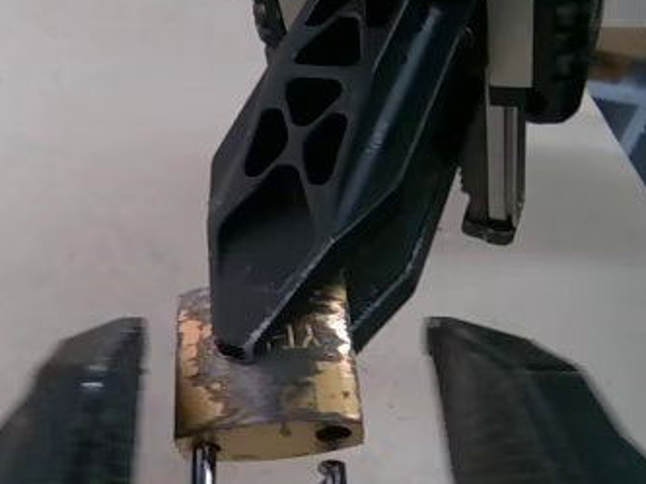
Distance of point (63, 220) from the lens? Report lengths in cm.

24.7 cm

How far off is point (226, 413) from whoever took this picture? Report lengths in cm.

9.0 cm

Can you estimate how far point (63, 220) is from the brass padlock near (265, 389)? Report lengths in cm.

17.6 cm

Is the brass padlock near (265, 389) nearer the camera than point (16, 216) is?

yep

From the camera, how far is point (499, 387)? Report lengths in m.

0.089 m

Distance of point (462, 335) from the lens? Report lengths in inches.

4.0 in

